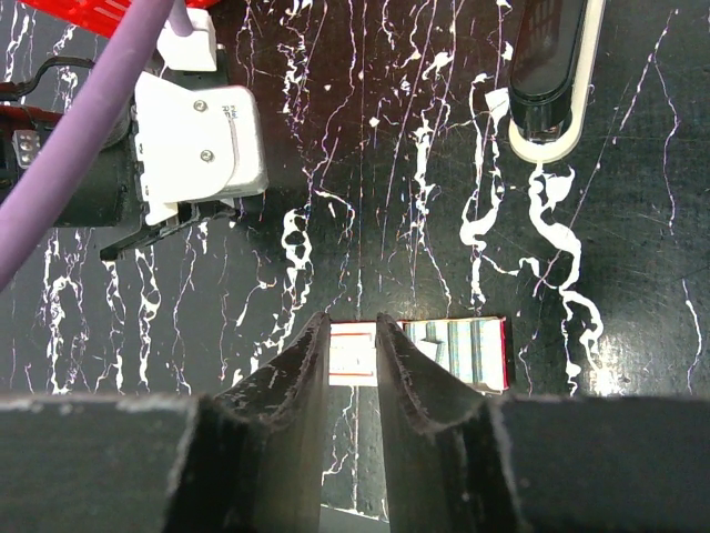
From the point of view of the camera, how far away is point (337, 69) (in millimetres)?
306

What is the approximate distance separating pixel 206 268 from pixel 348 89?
177mm

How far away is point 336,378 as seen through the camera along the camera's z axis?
0.914ft

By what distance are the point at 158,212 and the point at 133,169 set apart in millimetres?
30

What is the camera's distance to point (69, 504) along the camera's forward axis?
0.03 m

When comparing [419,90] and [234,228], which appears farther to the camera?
[234,228]

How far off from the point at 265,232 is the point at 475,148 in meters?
0.16

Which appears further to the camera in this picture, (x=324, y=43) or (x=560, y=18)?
(x=324, y=43)

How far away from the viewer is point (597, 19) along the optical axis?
0.22m

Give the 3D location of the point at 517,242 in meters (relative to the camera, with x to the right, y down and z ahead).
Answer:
(0.089, -0.016, 0.244)

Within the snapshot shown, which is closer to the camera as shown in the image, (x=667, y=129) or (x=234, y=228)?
(x=667, y=129)

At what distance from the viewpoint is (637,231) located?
0.22m

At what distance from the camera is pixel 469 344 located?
0.25 m

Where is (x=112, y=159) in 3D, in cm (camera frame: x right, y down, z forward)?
(-12.2, -5.5, 21.2)

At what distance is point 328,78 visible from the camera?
0.31 metres

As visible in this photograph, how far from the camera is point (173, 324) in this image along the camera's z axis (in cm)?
36.4

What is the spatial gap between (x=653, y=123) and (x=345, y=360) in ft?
0.70
